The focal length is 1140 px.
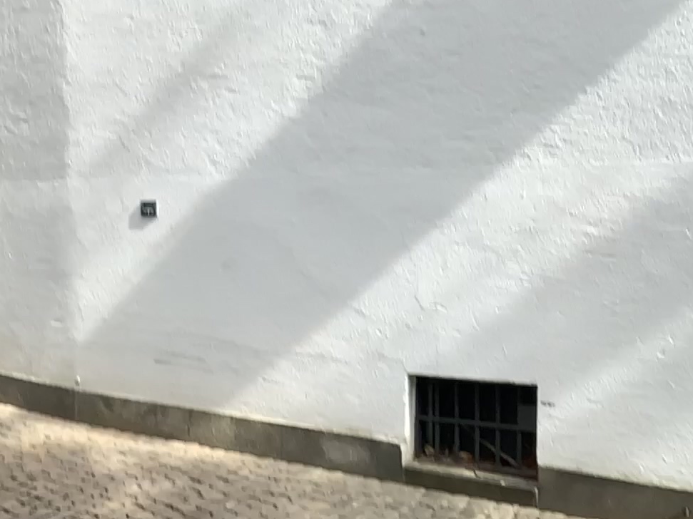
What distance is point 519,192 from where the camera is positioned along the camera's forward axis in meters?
4.85

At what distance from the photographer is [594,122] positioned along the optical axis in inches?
184

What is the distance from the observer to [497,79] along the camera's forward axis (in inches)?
192

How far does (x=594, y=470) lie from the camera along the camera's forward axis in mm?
4729

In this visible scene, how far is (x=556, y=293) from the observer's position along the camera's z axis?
478 cm
